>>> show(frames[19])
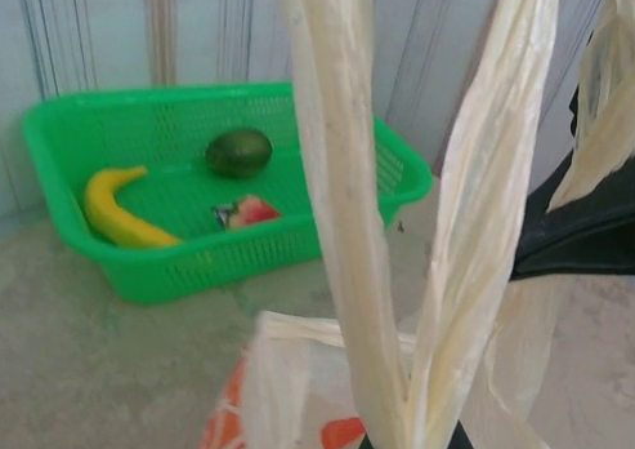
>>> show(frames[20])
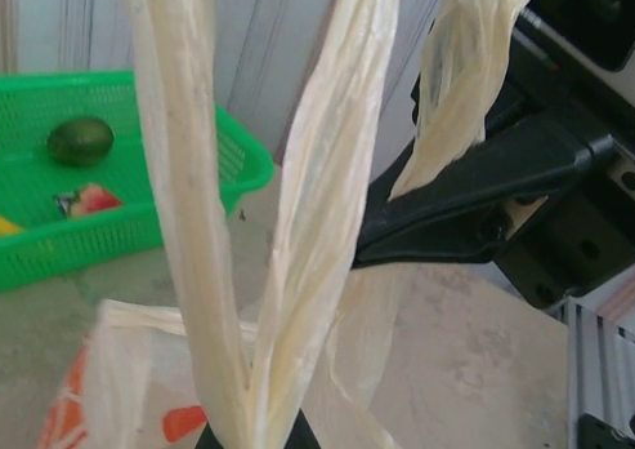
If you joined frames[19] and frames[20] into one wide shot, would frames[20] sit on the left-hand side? No.
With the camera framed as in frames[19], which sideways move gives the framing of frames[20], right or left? Right.
